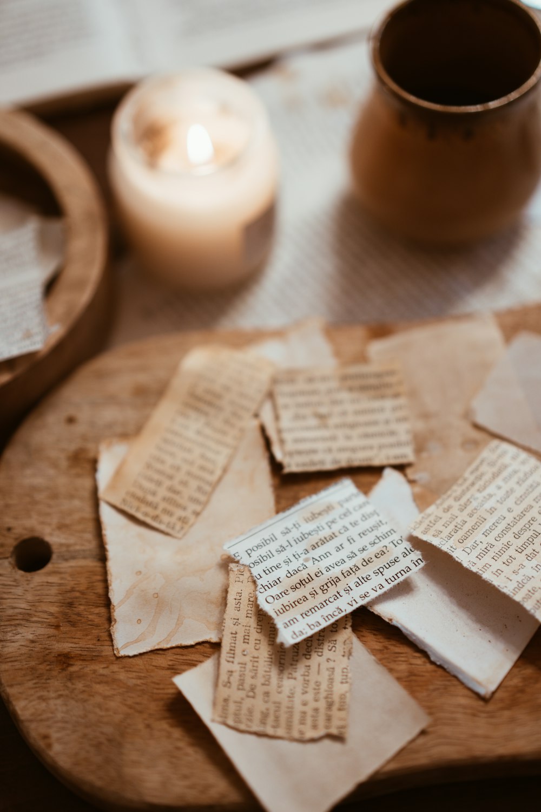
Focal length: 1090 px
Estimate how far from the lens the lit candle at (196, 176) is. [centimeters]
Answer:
44.2 centimetres
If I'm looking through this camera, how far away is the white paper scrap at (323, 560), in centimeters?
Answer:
37.7 centimetres
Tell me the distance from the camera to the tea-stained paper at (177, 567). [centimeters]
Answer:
38.6 centimetres
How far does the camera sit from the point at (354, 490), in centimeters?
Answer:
39.4 centimetres
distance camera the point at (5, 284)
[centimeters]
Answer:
43.8 centimetres
